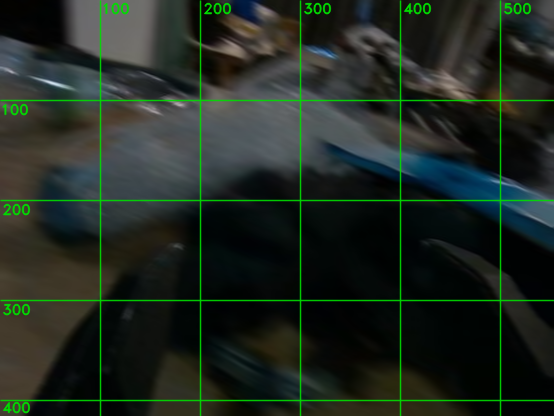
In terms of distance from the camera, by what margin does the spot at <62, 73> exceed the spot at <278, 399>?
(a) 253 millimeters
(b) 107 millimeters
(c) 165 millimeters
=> (c)
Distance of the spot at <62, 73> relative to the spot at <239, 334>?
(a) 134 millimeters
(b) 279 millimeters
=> (b)
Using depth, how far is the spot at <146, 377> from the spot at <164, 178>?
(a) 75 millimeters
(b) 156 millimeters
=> (b)
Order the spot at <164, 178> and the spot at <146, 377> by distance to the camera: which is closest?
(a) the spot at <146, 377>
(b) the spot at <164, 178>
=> (a)
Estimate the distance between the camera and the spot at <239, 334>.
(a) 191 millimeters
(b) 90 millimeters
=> (a)
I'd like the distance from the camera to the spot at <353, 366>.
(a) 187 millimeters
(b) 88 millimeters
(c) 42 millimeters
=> (a)
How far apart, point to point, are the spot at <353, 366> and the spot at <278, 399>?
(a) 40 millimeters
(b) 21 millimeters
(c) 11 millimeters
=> (a)
